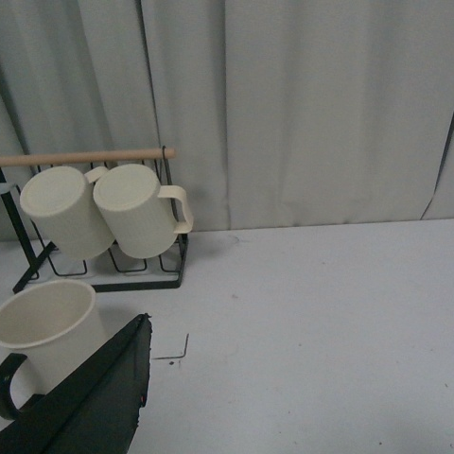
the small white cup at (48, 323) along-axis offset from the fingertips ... 21.8 centimeters
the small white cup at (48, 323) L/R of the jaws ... left
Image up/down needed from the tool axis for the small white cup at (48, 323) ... down
